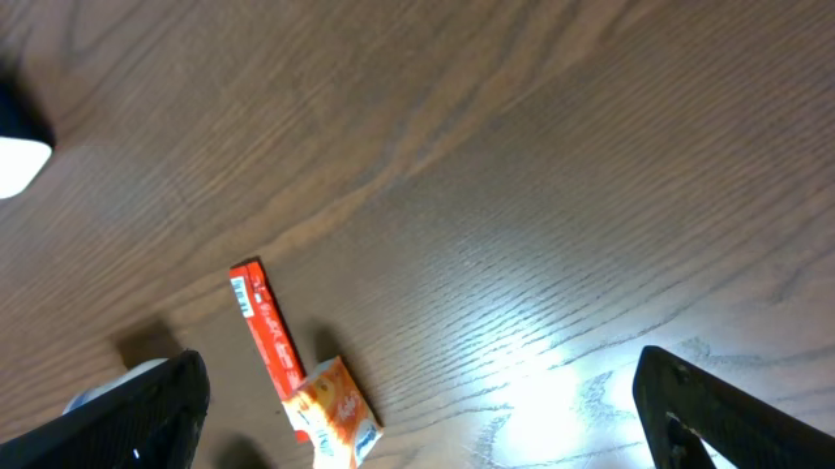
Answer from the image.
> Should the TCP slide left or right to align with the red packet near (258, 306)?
left
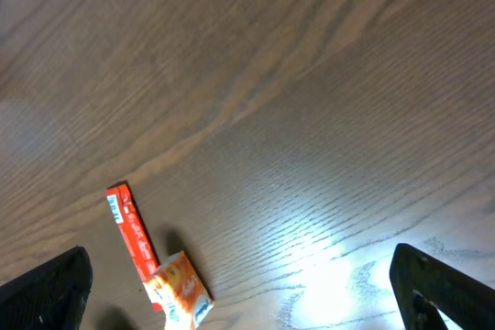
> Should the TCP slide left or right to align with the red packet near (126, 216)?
left
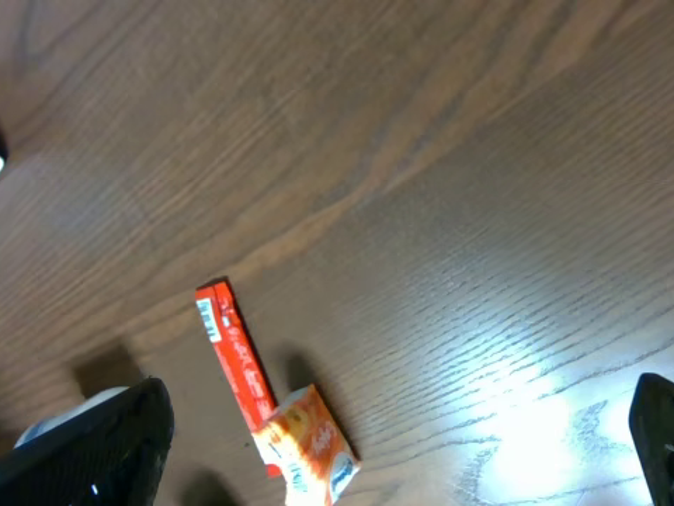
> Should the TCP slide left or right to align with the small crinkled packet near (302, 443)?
left
